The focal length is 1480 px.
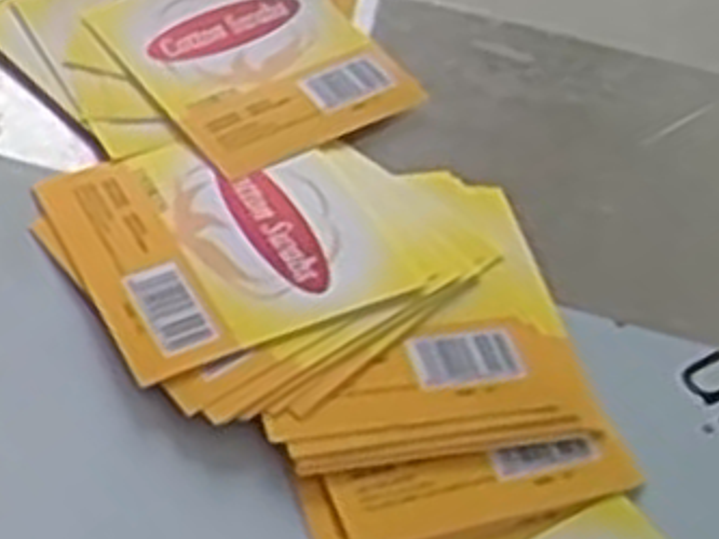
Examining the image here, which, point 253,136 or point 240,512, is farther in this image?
point 253,136

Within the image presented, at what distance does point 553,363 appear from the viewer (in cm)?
21.0

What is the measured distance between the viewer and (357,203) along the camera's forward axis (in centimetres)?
22.2

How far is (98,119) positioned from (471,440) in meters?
0.07

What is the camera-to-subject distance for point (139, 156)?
0.724ft

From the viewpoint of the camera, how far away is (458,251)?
219 mm

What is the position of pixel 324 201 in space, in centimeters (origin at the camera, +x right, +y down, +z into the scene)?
(-0.5, -1.0, 22.1)

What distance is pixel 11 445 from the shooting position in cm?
18.7

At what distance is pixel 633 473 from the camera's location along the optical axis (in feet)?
0.67

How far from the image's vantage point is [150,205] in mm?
215

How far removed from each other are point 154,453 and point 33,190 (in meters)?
0.05

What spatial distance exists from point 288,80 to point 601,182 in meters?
0.06

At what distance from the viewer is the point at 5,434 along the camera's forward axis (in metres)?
0.19

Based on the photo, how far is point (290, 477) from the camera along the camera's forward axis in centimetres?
19.3

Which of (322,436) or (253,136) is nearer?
(322,436)

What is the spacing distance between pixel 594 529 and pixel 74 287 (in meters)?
0.07

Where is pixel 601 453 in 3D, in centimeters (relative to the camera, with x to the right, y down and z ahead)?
(3.1, 2.4, 20.5)

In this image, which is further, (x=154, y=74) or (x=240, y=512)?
(x=154, y=74)

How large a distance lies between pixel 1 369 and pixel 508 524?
6.8 centimetres

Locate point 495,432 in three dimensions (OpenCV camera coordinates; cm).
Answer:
(1.7, 2.1, 20.3)

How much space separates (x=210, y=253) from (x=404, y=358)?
0.03 meters
